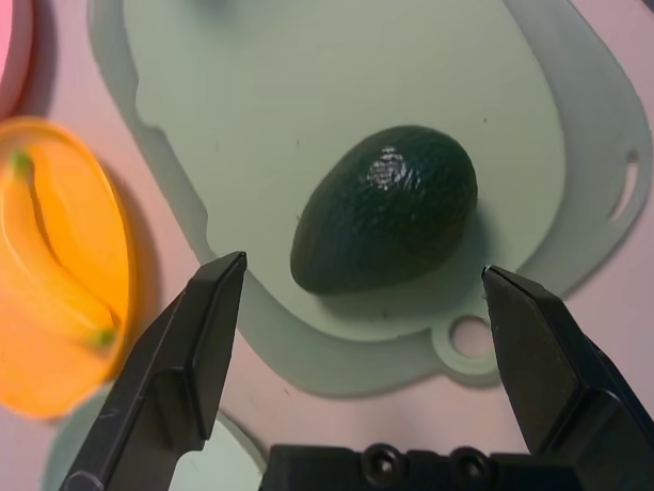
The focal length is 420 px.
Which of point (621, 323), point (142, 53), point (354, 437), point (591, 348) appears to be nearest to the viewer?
point (591, 348)

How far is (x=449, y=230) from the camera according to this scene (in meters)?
0.144

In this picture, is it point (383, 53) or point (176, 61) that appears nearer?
point (383, 53)

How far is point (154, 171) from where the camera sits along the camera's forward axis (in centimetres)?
26.6

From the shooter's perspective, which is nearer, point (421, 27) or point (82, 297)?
point (421, 27)

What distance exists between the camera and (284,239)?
0.743 ft

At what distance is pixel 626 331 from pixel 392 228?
107 mm

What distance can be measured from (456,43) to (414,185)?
0.309ft

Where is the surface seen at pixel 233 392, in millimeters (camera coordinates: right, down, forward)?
(-54, 85, 242)

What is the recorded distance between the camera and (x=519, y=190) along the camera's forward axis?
0.179 meters

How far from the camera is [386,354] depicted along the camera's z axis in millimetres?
205

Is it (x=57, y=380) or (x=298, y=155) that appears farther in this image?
(x=57, y=380)

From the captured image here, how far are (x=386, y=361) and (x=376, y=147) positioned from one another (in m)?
0.110

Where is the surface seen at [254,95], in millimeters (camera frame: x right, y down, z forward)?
(-40, -83, 235)

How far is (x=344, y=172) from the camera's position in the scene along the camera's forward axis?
0.488 feet

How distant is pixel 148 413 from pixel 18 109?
338 mm

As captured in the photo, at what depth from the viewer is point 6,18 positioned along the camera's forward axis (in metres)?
0.311

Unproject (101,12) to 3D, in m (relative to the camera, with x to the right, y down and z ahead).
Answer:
(-0.152, -0.157, 0.285)

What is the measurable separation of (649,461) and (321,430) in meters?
0.175

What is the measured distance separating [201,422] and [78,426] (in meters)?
0.232

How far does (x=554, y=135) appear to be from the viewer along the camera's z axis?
17.3 centimetres

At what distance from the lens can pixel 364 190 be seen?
0.463ft

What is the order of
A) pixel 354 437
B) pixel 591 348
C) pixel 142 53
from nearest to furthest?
pixel 591 348 < pixel 354 437 < pixel 142 53
